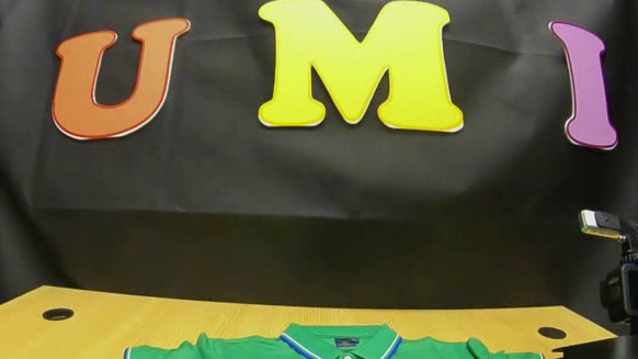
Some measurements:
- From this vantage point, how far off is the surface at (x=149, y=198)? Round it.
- Maybe 56 centimetres.
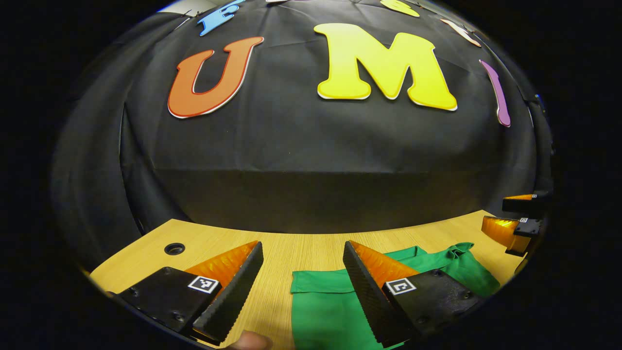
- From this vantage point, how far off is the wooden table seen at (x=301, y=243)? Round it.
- Maybe 32 centimetres.
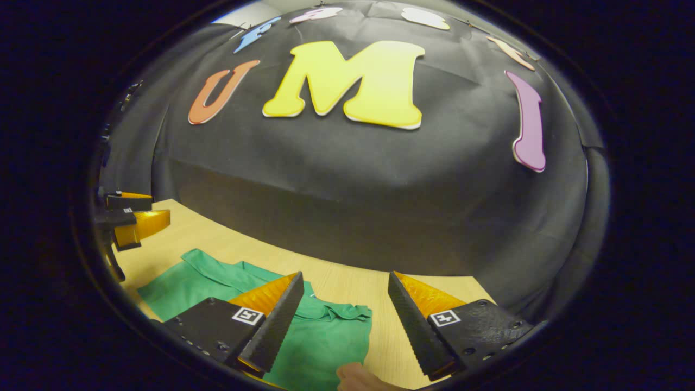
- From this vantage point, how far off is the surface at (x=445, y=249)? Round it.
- Maybe 33 centimetres.
